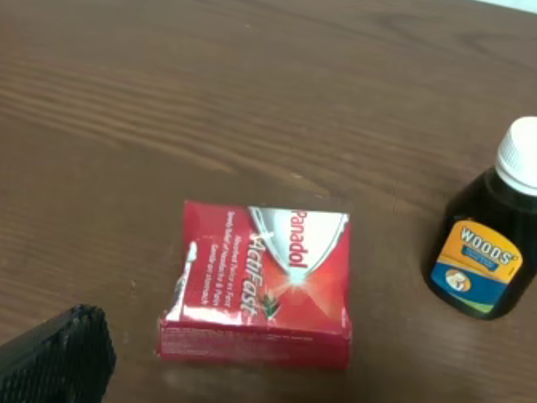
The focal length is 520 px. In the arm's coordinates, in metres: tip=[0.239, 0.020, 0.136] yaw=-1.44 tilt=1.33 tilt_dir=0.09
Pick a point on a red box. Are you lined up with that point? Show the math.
Red box: pixel (261, 296)
Where the gripper would land if it went straight down: below the picture
Gap right in the picture ≈ -0.017 m
Gap up in the picture ≈ 0.084 m
Picture right, in the arm's axes = (cos(yaw), sin(yaw)) = (cos(-1.44), sin(-1.44)) = (0.130, -0.991)
Picture up, in the arm's axes = (-sin(yaw), cos(yaw)) = (0.991, 0.130)
Move = gap right × picture right + gap up × picture up = -0.017 × (0.130, -0.991) + 0.084 × (0.991, 0.130) = (0.081, 0.028) m
Goal = tip + move = (0.239, 0.020) + (0.081, 0.028) = (0.320, 0.048) m
Length of the move = √(0.081² + 0.028²) = 0.086 m
Lined up (within 0.02 m)? 0.086 ≥ 0.02, so no
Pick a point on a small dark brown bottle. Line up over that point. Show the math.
Small dark brown bottle: pixel (488, 258)
Where the gripper would land if it went straight down: below the picture
Gap right in the picture ≈ 0.086 m
Gap up in the picture ≈ 0.105 m
Picture right, in the arm's axes = (cos(yaw), sin(yaw)) = (cos(-1.44), sin(-1.44)) = (0.130, -0.991)
Picture up, in the arm's axes = (-sin(yaw), cos(yaw)) = (0.991, 0.130)
Move = gap right × picture right + gap up × picture up = 0.086 × (0.130, -0.991) + 0.105 × (0.991, 0.130) = (0.115, -0.072) m
Goal = tip + move = (0.239, 0.020) + (0.115, -0.072) = (0.354, -0.052) m
Length of the move = √(0.115² + (-0.072)²) = 0.136 m
Already lined up (within 0.02 m)? 0.136 ≥ 0.02, so no
